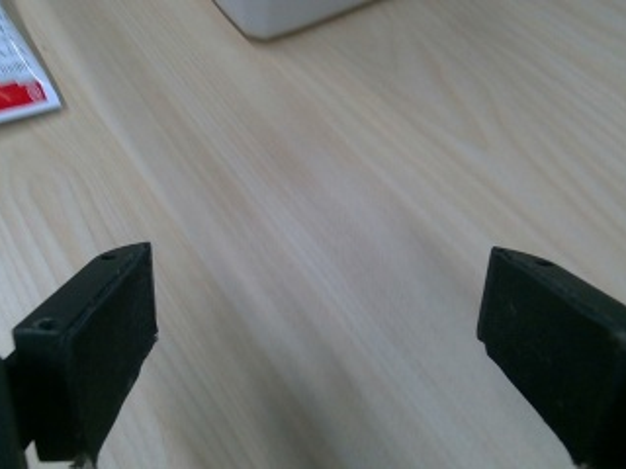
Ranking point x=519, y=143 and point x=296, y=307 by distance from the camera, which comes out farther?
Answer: point x=519, y=143
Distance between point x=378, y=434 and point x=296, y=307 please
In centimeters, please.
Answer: 5.0 cm
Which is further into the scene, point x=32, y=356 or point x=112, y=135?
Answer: point x=112, y=135
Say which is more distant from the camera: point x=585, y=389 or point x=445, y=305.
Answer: point x=445, y=305
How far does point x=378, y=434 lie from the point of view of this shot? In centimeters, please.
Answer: 14.1 cm
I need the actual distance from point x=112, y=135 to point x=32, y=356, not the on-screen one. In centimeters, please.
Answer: 13.4 cm
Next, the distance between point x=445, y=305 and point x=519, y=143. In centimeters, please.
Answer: 8.9 cm
